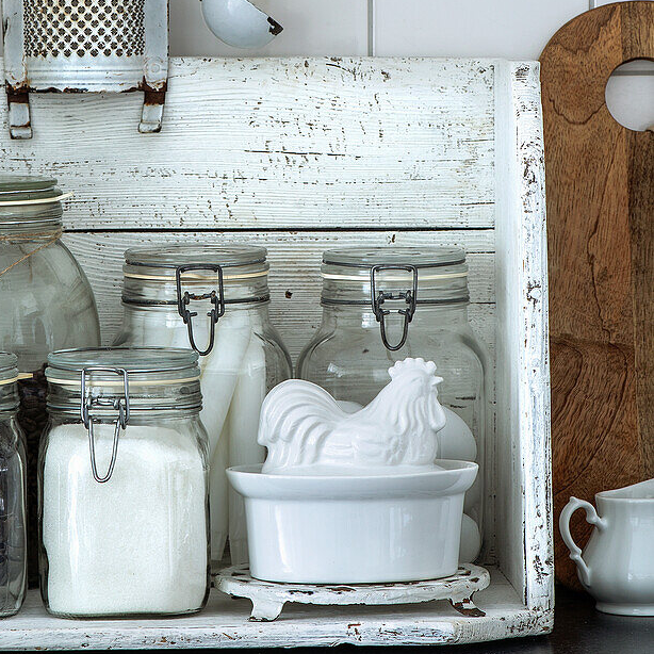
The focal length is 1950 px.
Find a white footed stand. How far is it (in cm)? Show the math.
Position in the image: (354, 591)
Endpoints: (218, 589), (488, 584)
Span in pixels = √((488 − 218)² + (589 − 584)²) = 270 px
Actual span ≈ 16.9 cm
Distance = focal length × actual span / span in pixels = 1950 × 16.9 / 270 = 122.1 cm
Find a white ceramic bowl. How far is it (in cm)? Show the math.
Position in the image: (353, 522)
Endpoints: (247, 527), (458, 520)
Span in pixels = √((458 − 247)² + (527 − 520)²) = 211 px
Actual span ≈ 13.2 cm
Distance = focal length × actual span / span in pixels = 1950 × 13.2 / 211 = 122.0 cm
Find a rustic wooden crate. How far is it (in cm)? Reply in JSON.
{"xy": [214, 187], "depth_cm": 142.4}
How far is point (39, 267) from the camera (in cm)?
134.1
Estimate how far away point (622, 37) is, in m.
1.452
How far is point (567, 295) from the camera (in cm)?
143.4
